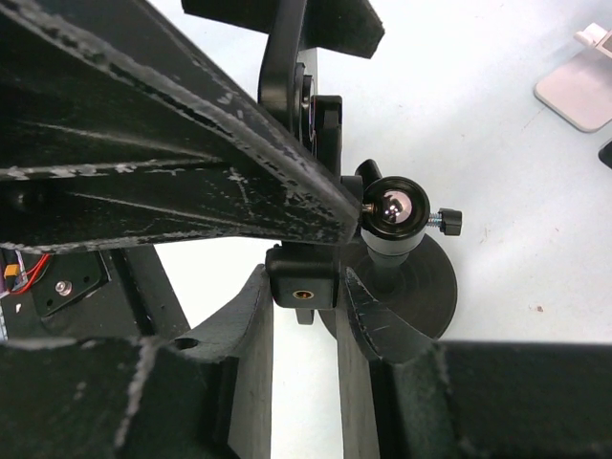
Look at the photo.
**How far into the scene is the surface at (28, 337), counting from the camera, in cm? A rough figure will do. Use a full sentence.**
Seen from the camera, the surface at (28, 337) lies at a depth of 34 centimetres.

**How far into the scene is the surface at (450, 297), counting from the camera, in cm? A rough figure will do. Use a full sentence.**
Seen from the camera, the surface at (450, 297) lies at a depth of 29 centimetres.

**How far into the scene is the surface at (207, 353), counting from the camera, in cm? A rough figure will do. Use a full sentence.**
Seen from the camera, the surface at (207, 353) lies at a depth of 7 centimetres.

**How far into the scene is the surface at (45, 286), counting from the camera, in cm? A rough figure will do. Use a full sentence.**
Seen from the camera, the surface at (45, 286) lies at a depth of 35 centimetres.

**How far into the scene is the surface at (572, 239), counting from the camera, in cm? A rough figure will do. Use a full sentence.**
Seen from the camera, the surface at (572, 239) lies at a depth of 29 centimetres.

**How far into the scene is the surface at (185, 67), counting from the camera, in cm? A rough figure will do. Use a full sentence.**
Seen from the camera, the surface at (185, 67) lies at a depth of 7 centimetres.

